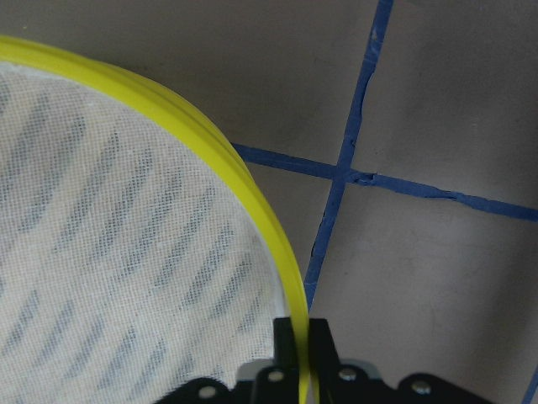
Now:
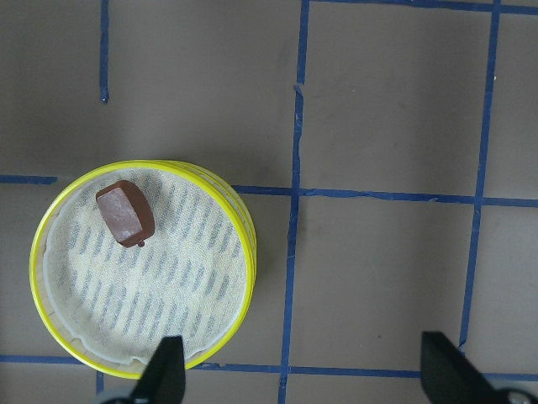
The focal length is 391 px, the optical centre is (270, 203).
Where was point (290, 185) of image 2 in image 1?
[335, 161]
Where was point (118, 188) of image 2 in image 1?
out of view
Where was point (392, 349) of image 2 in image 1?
out of view
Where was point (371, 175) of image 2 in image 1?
[469, 167]
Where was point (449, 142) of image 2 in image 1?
out of view
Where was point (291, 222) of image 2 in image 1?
[322, 226]
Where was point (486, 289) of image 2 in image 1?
out of view
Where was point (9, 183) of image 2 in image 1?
out of view
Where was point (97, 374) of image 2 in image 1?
out of view
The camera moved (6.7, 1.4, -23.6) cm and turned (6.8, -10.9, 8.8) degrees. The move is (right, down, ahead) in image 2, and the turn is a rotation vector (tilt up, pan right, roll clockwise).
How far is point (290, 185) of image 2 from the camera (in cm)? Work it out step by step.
In image 1: (335, 161)
Lens distortion: small
Corrected for the turn = (335, 161) rotated by (-6.8, 10.9, -8.8) degrees = (410, 191)
Shift in x = 410 - 290 = 120 px
Pixels from centre = 410 - 270 = 140 px
Depth = (focal length · move right - pixels from centre · move ahead) / shift = (391 · 6.7 - 140 · (-23.6)) / 120 = (2619.7 - (-3304)) / 120 = 5923.7 / 120 = 49.4 cm
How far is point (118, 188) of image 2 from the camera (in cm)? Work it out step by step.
In image 1: out of view, so can't triangulate
Estimated depth ≈ 38.7 cm
